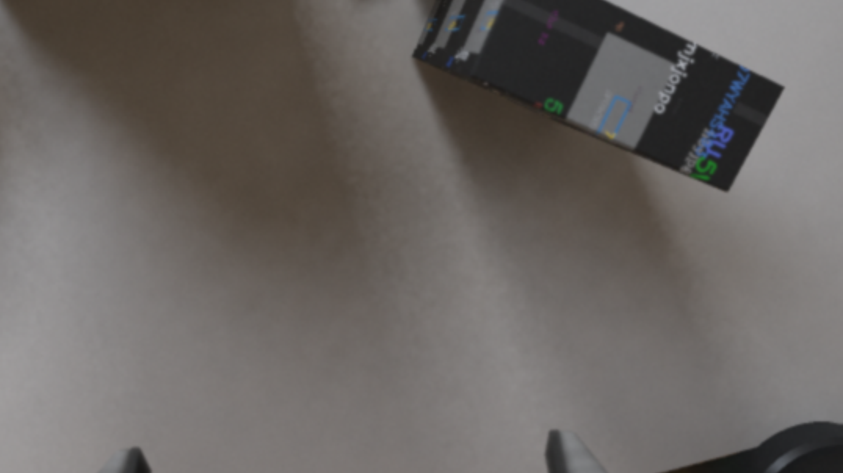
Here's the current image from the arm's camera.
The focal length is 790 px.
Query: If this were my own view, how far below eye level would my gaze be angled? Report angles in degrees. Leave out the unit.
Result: 74
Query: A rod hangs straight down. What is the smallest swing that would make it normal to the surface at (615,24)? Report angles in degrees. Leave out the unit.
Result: 0
